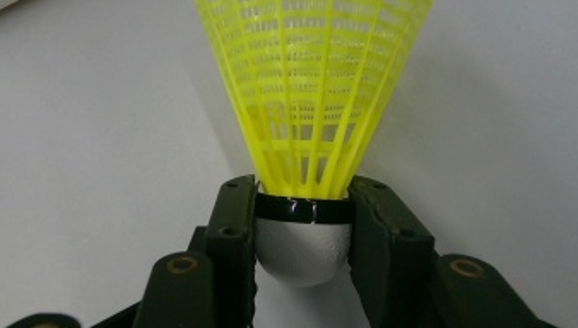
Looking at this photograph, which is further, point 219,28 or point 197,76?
point 197,76

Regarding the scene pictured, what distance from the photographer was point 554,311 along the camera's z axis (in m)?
0.103

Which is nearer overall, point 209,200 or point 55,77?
point 209,200

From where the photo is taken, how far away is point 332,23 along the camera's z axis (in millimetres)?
67

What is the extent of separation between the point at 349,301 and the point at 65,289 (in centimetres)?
9.6

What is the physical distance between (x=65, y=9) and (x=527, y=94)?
18.7cm

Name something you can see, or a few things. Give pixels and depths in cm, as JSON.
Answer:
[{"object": "yellow shuttlecock", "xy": [313, 84], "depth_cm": 7.0}]

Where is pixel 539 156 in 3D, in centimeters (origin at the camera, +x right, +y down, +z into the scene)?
(7.5, -0.2, 11.6)

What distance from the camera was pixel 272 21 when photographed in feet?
0.221

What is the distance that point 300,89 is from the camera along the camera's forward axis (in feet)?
0.230

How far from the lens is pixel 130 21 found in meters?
0.155

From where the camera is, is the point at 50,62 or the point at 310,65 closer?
the point at 310,65

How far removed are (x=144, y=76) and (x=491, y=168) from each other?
5.03 inches

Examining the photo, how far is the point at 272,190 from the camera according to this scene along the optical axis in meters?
0.077

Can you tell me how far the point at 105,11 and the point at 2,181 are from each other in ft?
0.274

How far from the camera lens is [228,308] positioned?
6.6cm

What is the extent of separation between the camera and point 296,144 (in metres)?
0.074

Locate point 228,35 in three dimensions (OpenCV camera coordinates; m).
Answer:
(-0.012, -0.025, 0.072)
